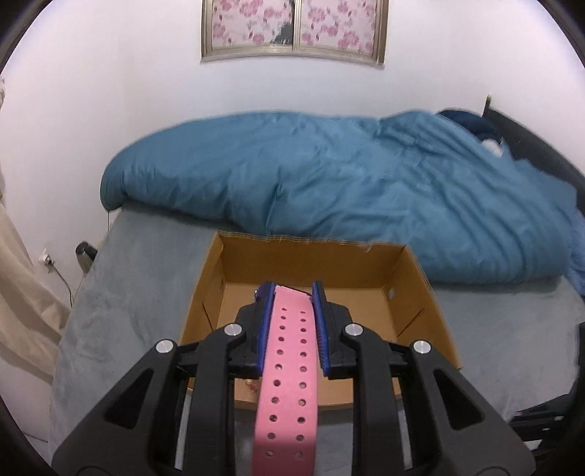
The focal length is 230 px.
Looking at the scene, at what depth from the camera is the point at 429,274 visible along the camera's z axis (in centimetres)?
37.9

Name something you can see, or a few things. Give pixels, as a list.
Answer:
- white wall (109,109)

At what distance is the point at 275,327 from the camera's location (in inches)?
3.51

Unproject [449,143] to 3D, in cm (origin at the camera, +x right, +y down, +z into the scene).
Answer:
(47.2, -27.1, 52.1)

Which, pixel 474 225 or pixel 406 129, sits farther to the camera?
pixel 406 129

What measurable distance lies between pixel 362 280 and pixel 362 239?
72 millimetres

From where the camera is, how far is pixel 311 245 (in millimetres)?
329

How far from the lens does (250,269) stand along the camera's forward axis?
14.10 inches

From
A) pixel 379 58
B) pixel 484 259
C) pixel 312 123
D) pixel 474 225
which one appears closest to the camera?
pixel 484 259

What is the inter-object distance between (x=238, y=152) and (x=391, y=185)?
360 mm

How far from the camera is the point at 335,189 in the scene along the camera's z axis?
0.428m

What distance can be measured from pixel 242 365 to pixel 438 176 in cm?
62.7

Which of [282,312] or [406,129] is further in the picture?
[406,129]

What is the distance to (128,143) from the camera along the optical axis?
54.14 inches

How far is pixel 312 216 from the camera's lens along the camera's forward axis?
40.7 centimetres

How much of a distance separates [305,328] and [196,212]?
44.1cm

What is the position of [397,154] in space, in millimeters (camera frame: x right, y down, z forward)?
(313, -237, 599)

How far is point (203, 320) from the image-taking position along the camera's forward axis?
249 millimetres
